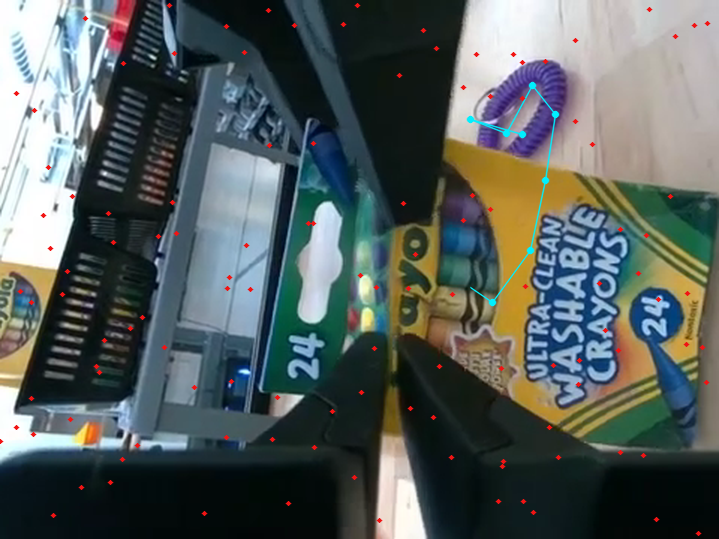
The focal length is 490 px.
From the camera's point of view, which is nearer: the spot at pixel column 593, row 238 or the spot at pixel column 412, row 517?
the spot at pixel column 593, row 238

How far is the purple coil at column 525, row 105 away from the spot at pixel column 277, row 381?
18.4 cm

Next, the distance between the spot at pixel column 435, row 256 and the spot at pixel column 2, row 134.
335.7 cm

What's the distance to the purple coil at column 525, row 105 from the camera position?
23.4 cm

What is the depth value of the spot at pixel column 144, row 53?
32.9 cm

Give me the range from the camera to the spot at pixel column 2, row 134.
267.2 cm

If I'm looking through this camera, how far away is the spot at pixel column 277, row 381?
12.3 cm

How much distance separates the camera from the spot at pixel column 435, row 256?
11.6 cm

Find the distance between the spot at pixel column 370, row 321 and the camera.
11.4 cm

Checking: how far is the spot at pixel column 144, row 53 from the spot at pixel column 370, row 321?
30.8 cm

